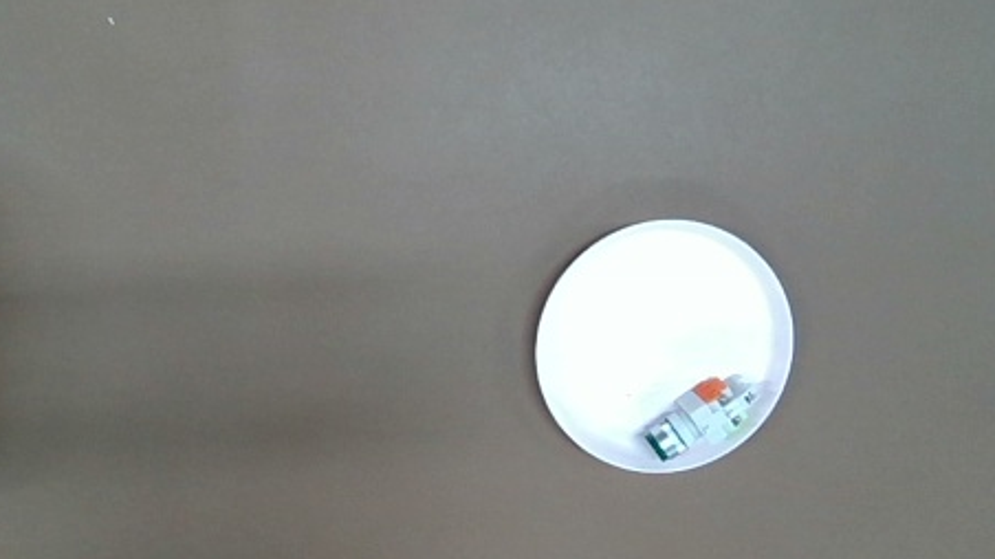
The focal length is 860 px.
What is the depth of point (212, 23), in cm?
57.4
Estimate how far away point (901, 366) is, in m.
0.633
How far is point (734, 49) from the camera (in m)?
0.584
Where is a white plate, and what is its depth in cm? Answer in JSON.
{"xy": [630, 315], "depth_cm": 61.6}
